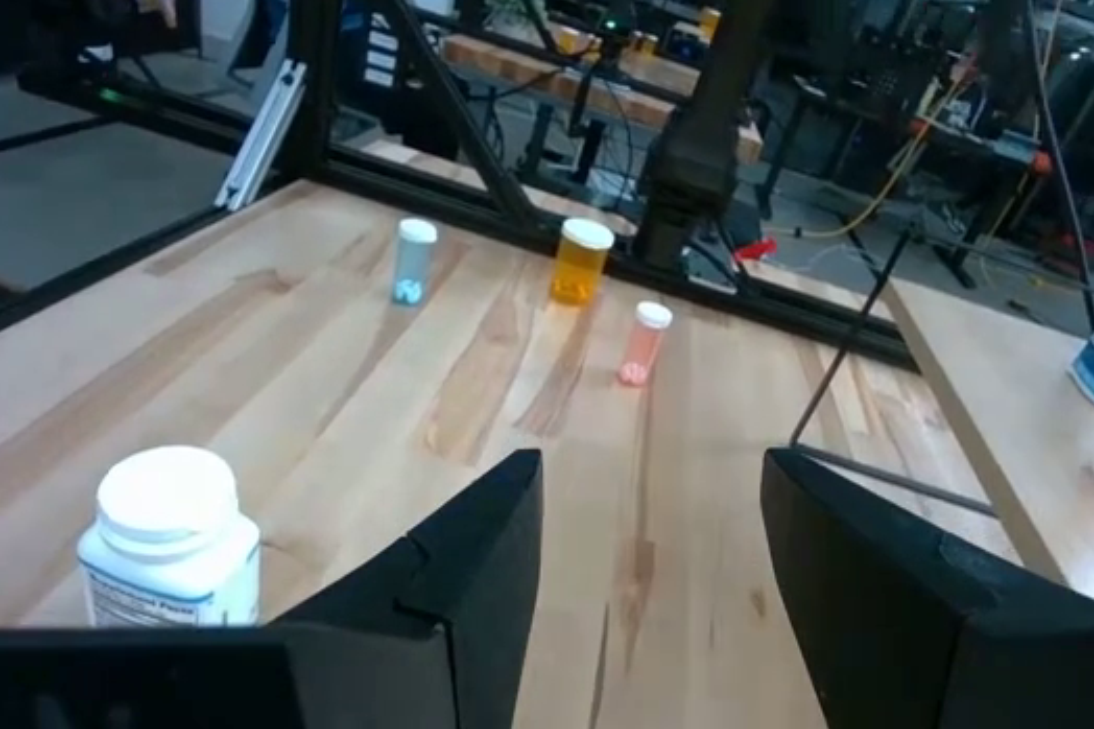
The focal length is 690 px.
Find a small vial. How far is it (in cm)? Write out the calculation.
Position in the image: (654, 314)
Opposite edges: (633, 385), (657, 302)
Size in the image = √((657 − 633)² + (385 − 302)²) = 86 px
Real size ≈ 6.6 cm
Depth = focal length × real size / size in the image = 690 × 6.6 / 86 = 53.0 cm
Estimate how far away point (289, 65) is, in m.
0.622
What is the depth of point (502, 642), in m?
0.075
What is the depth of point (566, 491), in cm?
40.4
